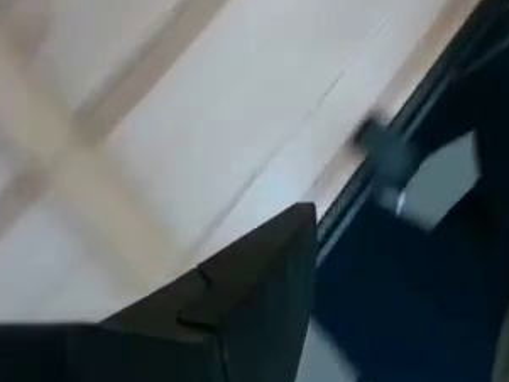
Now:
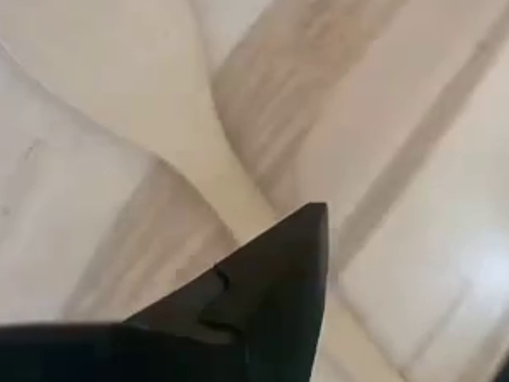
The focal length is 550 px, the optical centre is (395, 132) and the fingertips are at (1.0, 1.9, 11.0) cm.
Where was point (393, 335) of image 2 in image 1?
[178, 217]
